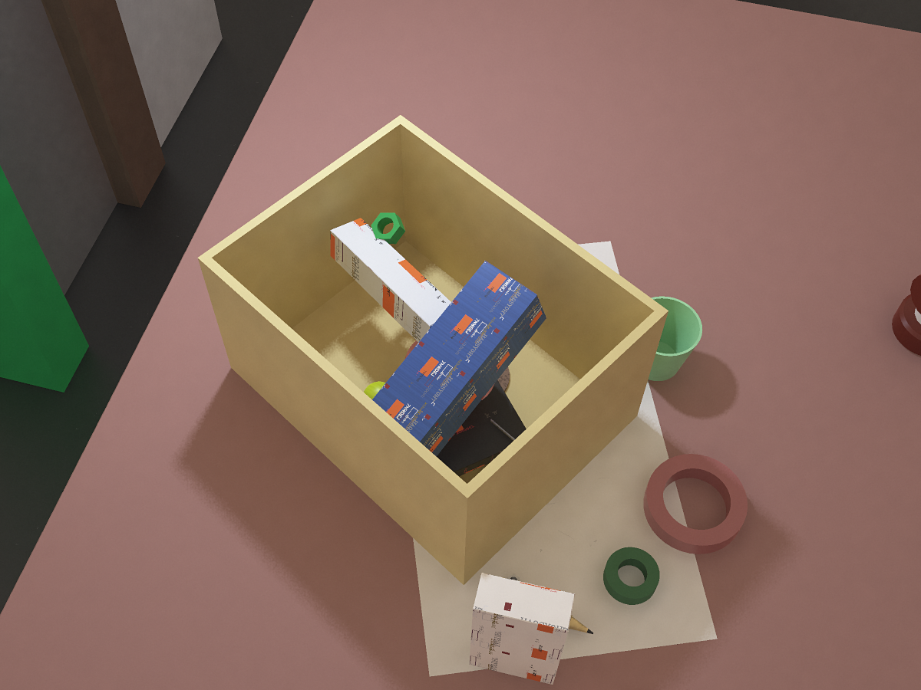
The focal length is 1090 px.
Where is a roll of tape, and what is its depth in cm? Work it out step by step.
Location: (681, 532)
Edge pixels: (647, 484), (743, 523)
Size in the image = sqrt((743 - 647)^2 + (523 - 484)^2) = 104 px
Real size: about 11.3 cm
Distance = focal length * real size / size in the image = 1090 * 11.3 / 104 = 118.4 cm
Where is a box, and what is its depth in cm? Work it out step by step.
Location: (461, 356)
Edge pixels: (429, 329), (494, 382)
Size in the image = sqrt((494 - 429)^2 + (382 - 329)^2) = 84 px
Real size: about 9.1 cm
Distance = focal length * real size / size in the image = 1090 * 9.1 / 84 = 118.1 cm
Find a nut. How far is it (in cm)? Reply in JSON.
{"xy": [383, 221], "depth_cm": 127.0}
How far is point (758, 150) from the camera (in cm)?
156.0
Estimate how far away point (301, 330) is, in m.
1.375
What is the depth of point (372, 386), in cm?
128.7
